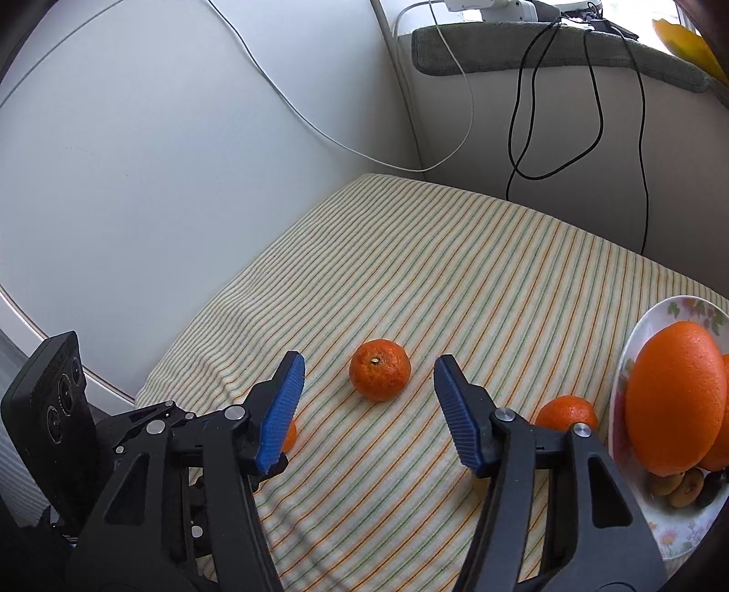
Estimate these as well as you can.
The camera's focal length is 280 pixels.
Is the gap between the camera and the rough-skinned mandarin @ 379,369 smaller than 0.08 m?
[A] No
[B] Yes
A
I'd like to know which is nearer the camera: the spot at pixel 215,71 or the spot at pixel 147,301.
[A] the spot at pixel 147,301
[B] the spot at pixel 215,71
B
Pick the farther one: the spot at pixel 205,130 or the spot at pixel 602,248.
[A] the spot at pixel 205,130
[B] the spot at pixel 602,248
A
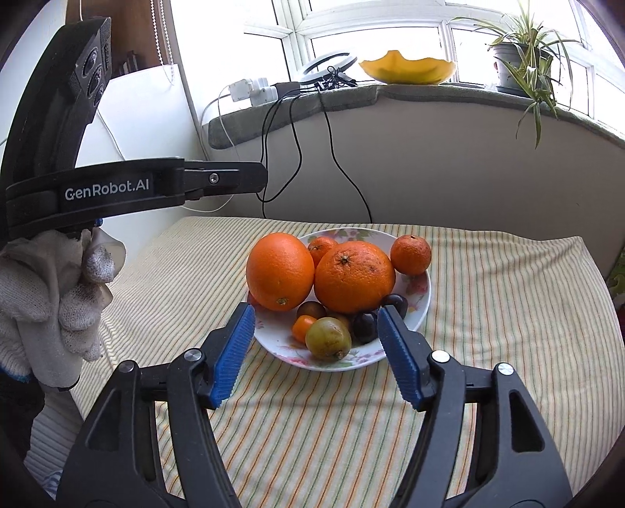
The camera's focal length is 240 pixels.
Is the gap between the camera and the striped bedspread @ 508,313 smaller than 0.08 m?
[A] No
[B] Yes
A
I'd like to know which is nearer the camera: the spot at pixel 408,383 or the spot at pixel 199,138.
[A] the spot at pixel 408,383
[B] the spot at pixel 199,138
A
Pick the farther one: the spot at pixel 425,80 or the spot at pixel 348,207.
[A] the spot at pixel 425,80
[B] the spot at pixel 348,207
B
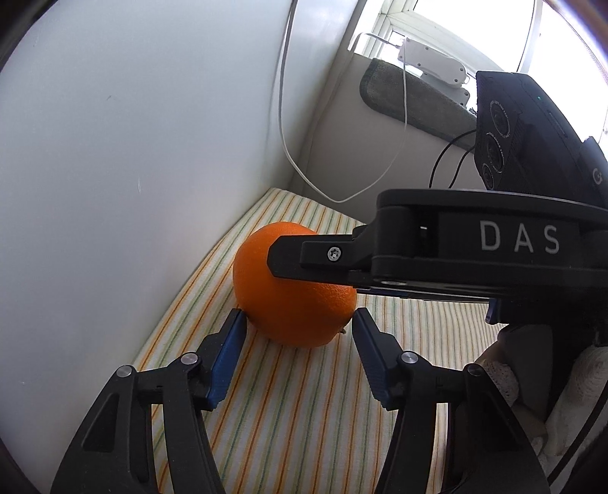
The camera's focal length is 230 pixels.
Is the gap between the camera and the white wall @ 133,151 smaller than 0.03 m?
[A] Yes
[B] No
B
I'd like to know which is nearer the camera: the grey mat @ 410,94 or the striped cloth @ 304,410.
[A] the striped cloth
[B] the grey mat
A
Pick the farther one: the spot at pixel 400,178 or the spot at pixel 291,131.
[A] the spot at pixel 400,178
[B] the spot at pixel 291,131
A
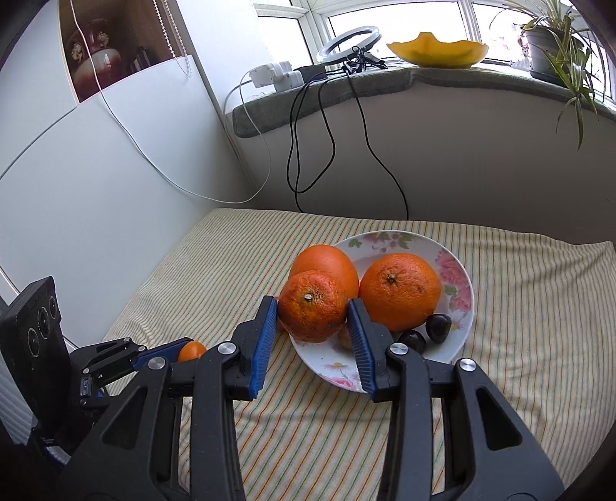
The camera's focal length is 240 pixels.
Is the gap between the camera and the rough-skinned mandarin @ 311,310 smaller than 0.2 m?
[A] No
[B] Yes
B
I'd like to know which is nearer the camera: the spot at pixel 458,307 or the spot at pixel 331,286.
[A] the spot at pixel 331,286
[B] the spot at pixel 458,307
A
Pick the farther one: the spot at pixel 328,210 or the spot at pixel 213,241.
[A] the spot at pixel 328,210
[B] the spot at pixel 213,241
A
